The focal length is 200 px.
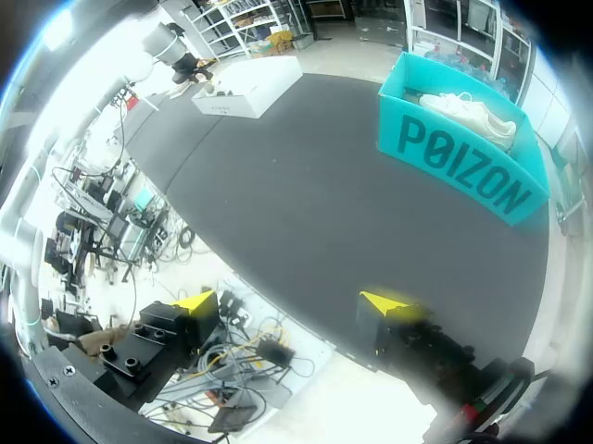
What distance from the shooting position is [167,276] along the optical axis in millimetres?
1451

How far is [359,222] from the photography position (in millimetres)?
358

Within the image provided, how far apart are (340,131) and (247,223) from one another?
32.2 cm

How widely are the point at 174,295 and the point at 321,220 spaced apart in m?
1.538

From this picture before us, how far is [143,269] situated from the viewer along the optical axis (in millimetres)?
1596

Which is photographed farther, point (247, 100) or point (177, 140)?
point (177, 140)

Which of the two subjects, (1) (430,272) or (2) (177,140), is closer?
(1) (430,272)

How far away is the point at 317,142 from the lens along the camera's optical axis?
0.454 meters

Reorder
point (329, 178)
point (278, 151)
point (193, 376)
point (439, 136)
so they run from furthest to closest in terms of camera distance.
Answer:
point (193, 376), point (278, 151), point (329, 178), point (439, 136)

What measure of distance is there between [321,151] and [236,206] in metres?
0.243

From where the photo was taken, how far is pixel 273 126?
526 mm

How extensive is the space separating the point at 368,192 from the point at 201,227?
1.352 ft

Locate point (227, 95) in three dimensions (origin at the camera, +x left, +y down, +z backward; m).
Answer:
(0.208, -0.425, -0.522)

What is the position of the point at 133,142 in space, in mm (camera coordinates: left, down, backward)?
(1215, -632, -1059)

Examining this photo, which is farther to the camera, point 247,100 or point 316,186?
point 247,100

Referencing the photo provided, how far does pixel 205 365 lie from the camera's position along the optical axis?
76.6 centimetres

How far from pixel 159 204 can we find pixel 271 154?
5.761 feet

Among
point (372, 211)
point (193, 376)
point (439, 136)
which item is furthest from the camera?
point (193, 376)

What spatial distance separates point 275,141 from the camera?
49.9 centimetres

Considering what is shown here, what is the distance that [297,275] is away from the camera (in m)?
0.361

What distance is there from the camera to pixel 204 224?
479 millimetres

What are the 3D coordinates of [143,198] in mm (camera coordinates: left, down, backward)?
(1683, -295, -1766)

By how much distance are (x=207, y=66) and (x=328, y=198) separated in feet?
2.174
